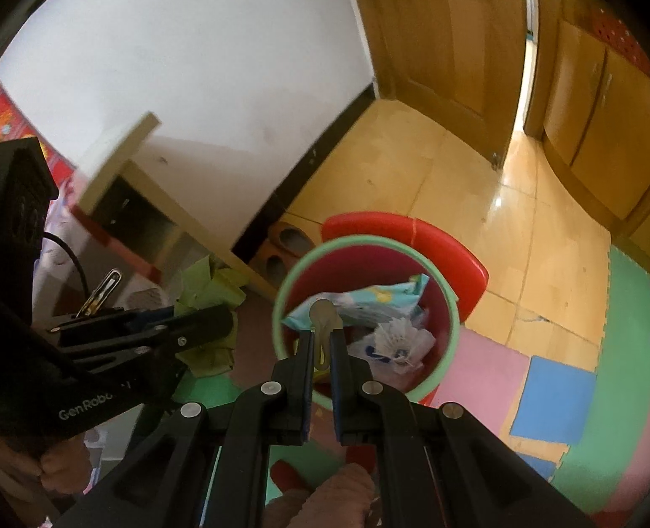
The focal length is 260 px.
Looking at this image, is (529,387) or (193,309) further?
(529,387)

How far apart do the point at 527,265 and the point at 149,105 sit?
50.04 inches

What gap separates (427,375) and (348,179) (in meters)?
0.971

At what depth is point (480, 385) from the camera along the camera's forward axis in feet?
1.973

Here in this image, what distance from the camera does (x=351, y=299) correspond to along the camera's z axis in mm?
314

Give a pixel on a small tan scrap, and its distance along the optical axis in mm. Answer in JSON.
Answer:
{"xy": [322, 314], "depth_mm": 122}

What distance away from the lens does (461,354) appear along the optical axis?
66.1 centimetres

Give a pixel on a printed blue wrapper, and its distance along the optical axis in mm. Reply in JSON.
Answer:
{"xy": [378, 299], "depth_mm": 317}

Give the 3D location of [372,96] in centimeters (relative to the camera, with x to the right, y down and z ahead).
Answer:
(28.6, -101.6, 131.7)

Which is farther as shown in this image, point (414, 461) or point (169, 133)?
point (169, 133)

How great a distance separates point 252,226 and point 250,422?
980mm

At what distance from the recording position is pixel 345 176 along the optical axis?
3.640ft

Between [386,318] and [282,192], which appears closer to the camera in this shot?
[386,318]

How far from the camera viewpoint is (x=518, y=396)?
54.9 centimetres

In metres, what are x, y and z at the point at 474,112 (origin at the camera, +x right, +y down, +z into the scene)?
(0.642, -0.659, 0.842)

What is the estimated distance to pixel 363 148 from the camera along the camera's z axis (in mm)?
1165

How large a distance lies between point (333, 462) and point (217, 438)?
785mm

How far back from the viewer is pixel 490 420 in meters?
0.541

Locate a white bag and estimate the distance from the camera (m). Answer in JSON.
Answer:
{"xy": [394, 341], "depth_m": 0.329}

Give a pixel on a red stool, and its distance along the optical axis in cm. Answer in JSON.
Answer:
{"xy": [450, 241], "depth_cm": 33.6}

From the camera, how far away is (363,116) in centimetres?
129.4
